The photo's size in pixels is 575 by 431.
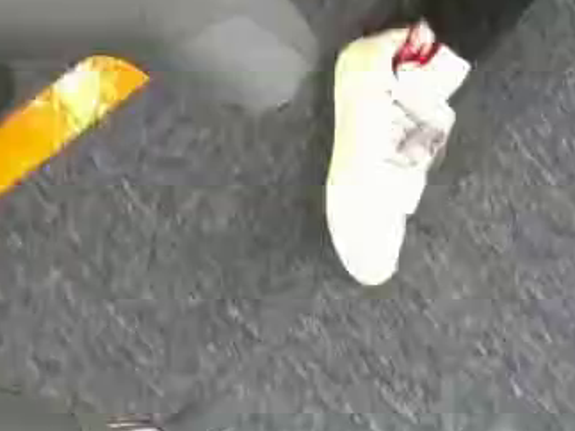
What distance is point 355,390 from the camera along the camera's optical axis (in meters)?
0.92

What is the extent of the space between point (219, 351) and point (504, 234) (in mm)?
386

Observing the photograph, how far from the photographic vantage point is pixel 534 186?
0.98 m

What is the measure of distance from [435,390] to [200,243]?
13.29 inches

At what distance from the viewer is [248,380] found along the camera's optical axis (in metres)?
0.90

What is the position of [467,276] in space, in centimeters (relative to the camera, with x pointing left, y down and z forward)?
(-22.6, 7.8, 95.5)

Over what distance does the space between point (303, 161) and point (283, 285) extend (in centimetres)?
15.5

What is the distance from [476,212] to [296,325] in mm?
269

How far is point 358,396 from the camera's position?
3.011 ft

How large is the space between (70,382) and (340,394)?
1.030 feet

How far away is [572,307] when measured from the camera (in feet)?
3.18

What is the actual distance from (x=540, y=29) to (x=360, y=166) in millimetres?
358

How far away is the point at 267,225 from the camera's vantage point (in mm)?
933

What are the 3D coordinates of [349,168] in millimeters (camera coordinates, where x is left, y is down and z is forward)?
(-71, -52, 862)

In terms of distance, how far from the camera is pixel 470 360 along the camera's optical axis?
941 millimetres

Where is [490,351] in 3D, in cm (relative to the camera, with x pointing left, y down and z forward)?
(-25.4, 17.1, 94.6)

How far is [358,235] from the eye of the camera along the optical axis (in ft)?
2.84

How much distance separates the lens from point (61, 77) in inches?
36.78
